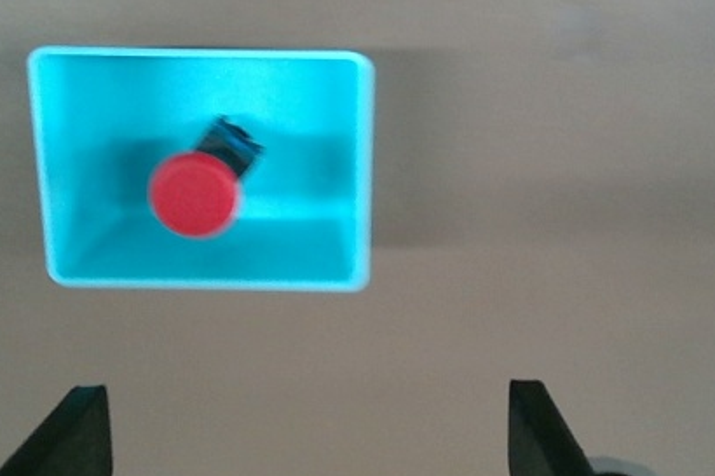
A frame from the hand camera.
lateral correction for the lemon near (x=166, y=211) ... Not visible
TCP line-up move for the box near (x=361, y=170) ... Right by 1.3 cm and up by 3.8 cm
